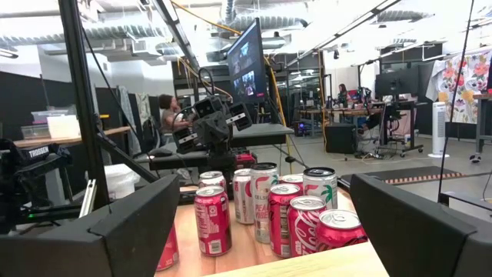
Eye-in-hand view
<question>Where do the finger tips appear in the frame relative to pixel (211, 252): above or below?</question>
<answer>above</answer>
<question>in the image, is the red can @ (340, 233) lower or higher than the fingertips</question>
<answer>lower</answer>
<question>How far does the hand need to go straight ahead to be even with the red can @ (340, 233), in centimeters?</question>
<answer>approximately 15 centimeters</answer>
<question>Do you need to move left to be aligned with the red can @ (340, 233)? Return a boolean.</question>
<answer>false</answer>
